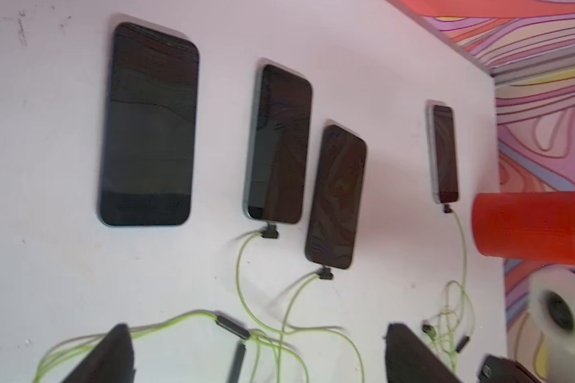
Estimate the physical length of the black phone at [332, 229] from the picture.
In the real world, the longest dimension of the black phone at [332, 229] is about 0.149 m.
